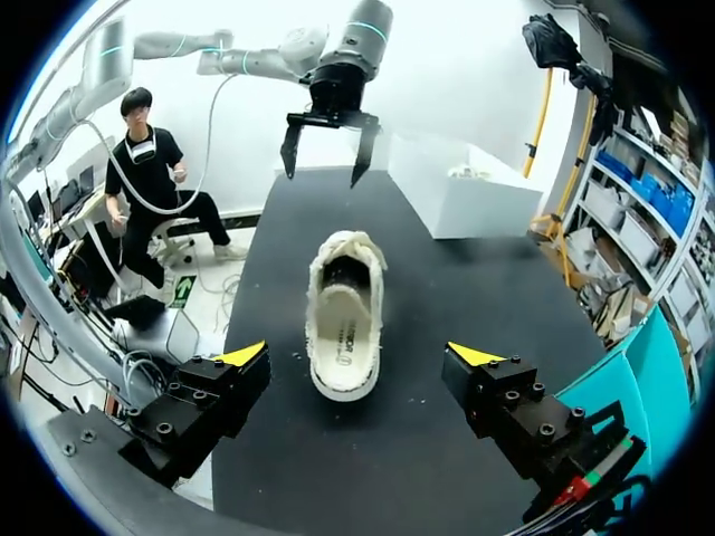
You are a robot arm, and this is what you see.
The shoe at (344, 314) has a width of 0.081 meters.
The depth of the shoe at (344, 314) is 0.272 meters.
